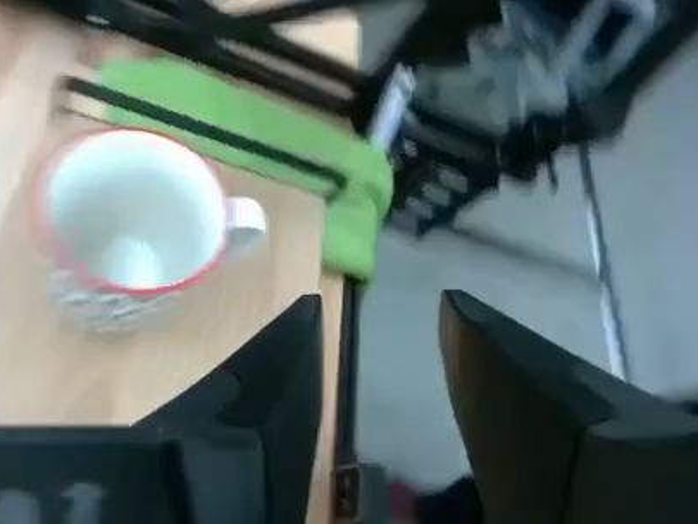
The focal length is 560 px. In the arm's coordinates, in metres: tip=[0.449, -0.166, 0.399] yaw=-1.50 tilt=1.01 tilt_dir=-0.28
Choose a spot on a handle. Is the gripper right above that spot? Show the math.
Handle: pixel (247, 223)
Where the gripper would land: (86, 503)
Gap right in the picture ≈ 0.023 m
Gap up in the picture ≈ 0.117 m
Picture right, in the arm's axes = (cos(yaw), sin(yaw)) = (cos(-1.50), sin(-1.50)) = (0.071, -0.997)
Picture up, in the arm's axes = (-sin(yaw), cos(yaw)) = (0.997, 0.071)
Move = gap right · picture right + gap up · picture up = 0.023 · (0.071, -0.997) + 0.117 · (0.997, 0.071) = (0.118, -0.015) m
New position = tip + move = (0.449, -0.166) + (0.118, -0.015) = (0.567, -0.181) m
Distance to move = √(0.118² + (-0.015)²) = 0.119 m
Lined up (within 0.02 m)? 0.119 ≥ 0.02, so no
